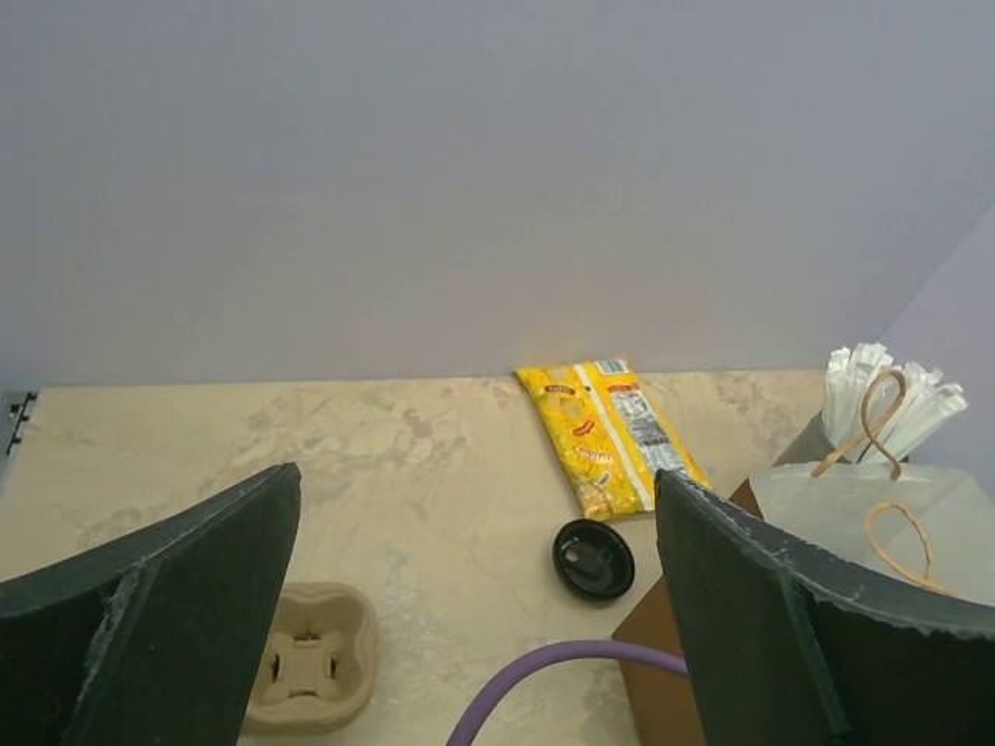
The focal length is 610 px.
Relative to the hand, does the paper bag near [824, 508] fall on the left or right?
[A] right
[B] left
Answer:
A
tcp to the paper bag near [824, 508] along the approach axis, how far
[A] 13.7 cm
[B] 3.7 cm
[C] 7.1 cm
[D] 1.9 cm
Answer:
A
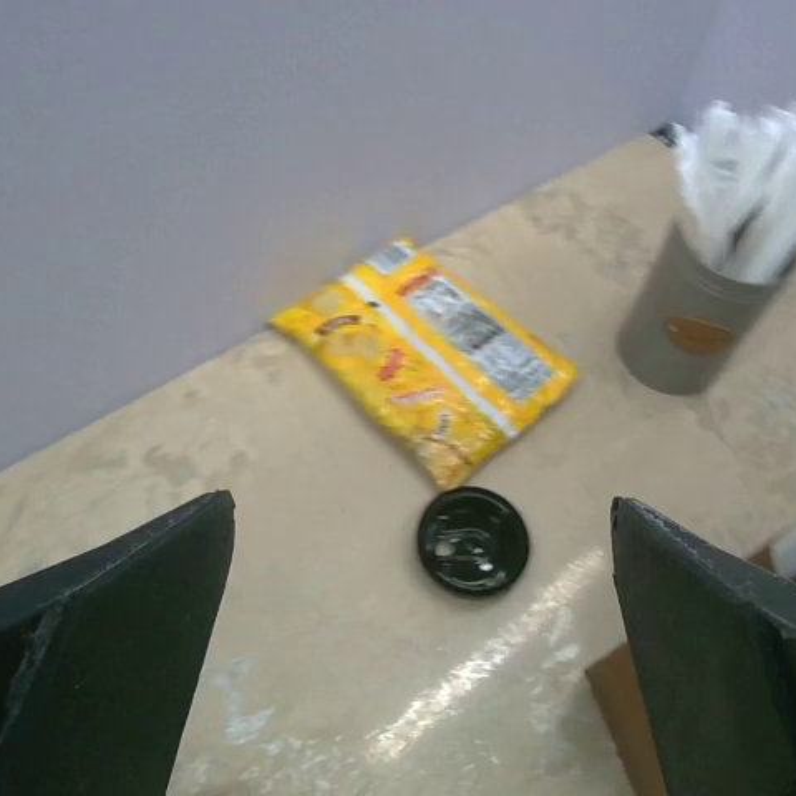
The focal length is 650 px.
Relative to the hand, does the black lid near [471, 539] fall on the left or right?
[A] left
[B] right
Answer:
B
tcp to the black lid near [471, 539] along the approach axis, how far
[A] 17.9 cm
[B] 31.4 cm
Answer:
A
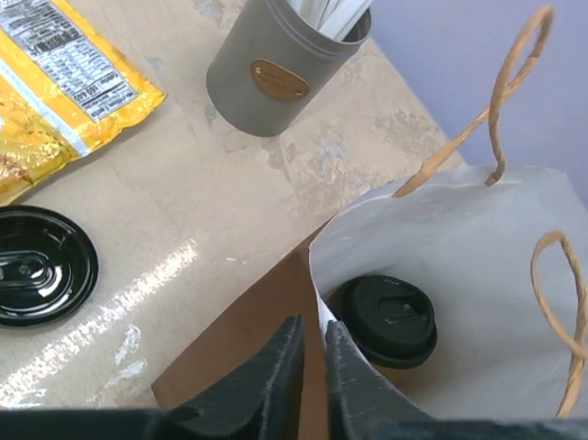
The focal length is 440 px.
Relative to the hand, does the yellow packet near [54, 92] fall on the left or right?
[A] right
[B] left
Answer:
B
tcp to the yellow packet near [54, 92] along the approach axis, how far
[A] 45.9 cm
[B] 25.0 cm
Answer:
B
